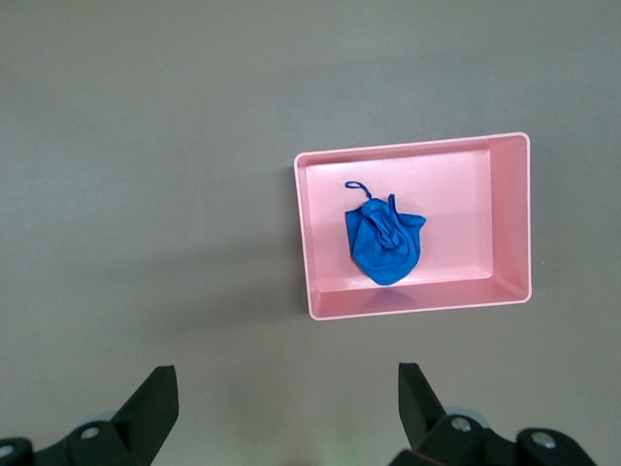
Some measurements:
<question>What is the true 3D distance from the pink bin @ (505, 224) to the cloth @ (386, 243)?</question>
<answer>184 mm.</answer>
<question>What distance separates the surface at (250, 23) from the camera?</question>
<answer>574 mm.</answer>
<question>the surface at (29, 415) vs the cloth @ (386, 243), which is further away</question>
<answer>The surface at (29, 415).</answer>
<question>Can you estimate how far the surface at (79, 86) is from the surface at (29, 415)?</question>
<answer>599 mm.</answer>
<question>What's the range from the camera to the surface at (64, 330)?</question>
<answer>664 mm.</answer>
<question>Depth check: which is nearer the camera, the pink bin @ (505, 224) or the surface at (80, 396)?</question>
<answer>The pink bin @ (505, 224).</answer>
<question>How much distance separates the camera from the surface at (79, 86)?</question>
<answer>596 mm.</answer>
<question>What's the range from the camera to the surface at (365, 106)?</question>
<answer>590 mm.</answer>
